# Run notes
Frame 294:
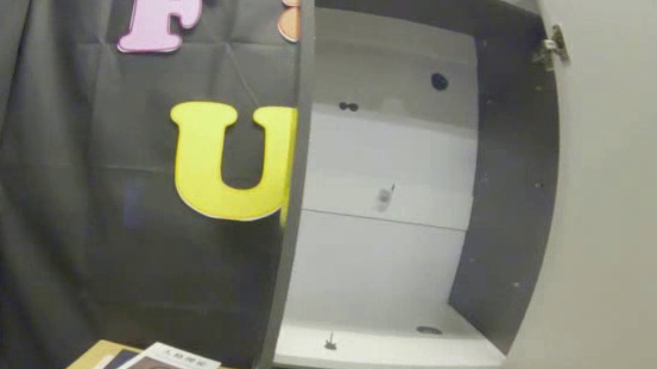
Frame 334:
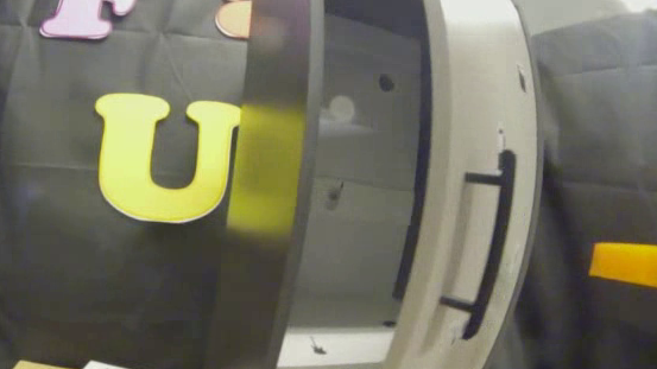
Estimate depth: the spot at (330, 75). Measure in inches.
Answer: 29.4
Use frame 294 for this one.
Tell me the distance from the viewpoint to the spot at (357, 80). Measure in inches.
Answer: 29.5
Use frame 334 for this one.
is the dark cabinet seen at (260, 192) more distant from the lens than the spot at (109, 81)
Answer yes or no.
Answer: No.
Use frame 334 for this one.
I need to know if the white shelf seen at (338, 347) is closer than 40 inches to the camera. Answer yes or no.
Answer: Yes.
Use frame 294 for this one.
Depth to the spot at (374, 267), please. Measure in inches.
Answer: 29.7
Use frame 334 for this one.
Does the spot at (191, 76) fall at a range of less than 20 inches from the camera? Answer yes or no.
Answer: No.
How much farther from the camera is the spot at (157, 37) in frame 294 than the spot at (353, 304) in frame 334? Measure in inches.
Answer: 8.2
